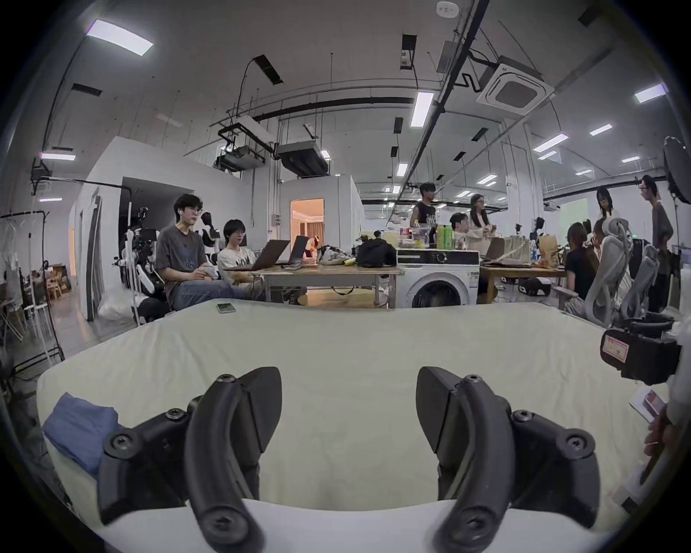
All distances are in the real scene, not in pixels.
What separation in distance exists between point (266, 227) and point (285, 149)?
7.587ft

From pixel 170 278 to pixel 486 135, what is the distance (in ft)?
29.76

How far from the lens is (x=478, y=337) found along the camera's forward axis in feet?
1.87

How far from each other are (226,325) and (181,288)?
779 mm

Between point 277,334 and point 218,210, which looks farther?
point 218,210

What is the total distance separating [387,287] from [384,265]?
0.620 ft

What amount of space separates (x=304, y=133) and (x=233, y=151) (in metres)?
2.81

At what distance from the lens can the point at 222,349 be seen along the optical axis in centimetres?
50.1

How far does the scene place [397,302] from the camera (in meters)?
1.29

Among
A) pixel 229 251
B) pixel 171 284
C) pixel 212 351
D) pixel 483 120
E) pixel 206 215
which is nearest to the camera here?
pixel 212 351

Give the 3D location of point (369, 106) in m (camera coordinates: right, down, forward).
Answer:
(0.677, -5.015, 4.626)

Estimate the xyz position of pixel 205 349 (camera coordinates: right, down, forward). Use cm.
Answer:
(-40.8, 21.0, 48.1)

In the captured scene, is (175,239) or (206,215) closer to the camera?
(175,239)

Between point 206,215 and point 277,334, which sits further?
point 206,215

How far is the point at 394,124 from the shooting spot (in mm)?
5571

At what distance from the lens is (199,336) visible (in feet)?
1.83

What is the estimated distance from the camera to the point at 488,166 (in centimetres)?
571.1

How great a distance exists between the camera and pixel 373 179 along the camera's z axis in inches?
301.87

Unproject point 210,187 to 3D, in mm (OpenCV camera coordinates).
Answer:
(-3417, -2260, 4121)

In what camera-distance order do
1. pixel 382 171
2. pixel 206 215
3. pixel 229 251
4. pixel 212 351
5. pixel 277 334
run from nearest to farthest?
pixel 212 351 < pixel 277 334 < pixel 229 251 < pixel 206 215 < pixel 382 171

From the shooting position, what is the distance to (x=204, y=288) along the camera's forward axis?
1141mm

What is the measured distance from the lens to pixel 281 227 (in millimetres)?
6211

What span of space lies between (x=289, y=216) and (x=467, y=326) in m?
6.30
